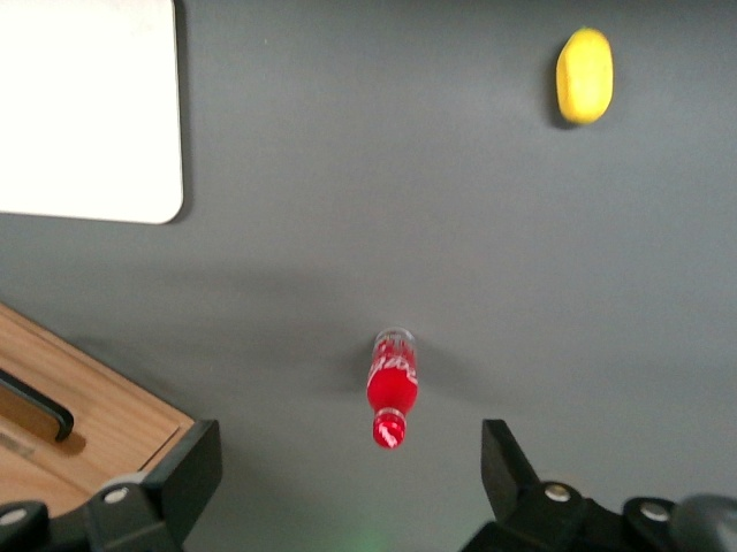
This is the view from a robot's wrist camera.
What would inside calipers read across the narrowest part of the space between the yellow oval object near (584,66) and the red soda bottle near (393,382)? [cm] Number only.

29

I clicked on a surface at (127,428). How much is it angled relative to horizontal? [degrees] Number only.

89

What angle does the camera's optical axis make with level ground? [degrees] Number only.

75

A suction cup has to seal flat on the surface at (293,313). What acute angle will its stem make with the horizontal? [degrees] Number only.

90

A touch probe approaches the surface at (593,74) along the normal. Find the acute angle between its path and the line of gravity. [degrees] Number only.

5

